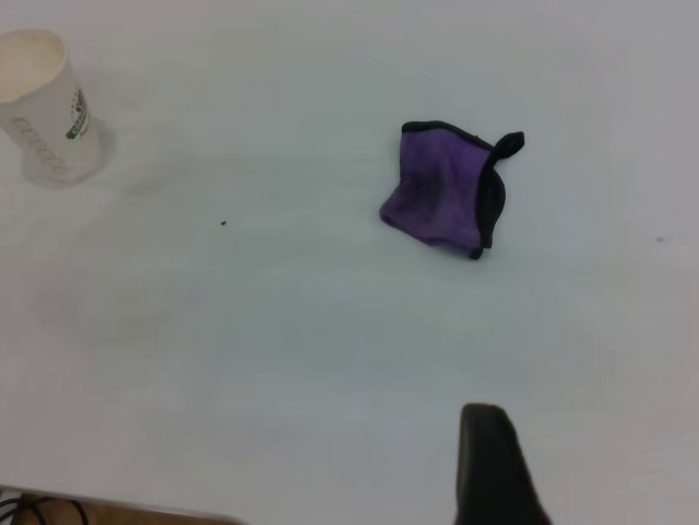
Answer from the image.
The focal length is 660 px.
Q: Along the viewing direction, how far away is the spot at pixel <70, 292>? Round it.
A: 56 centimetres.
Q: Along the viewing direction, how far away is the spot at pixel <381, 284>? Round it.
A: 55 centimetres.
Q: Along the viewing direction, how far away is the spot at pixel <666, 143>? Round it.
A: 60 centimetres.
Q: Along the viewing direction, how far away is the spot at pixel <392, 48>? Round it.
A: 69 centimetres.
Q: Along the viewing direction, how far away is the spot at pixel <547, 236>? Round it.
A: 56 centimetres.
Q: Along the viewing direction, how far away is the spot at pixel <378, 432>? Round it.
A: 48 centimetres.
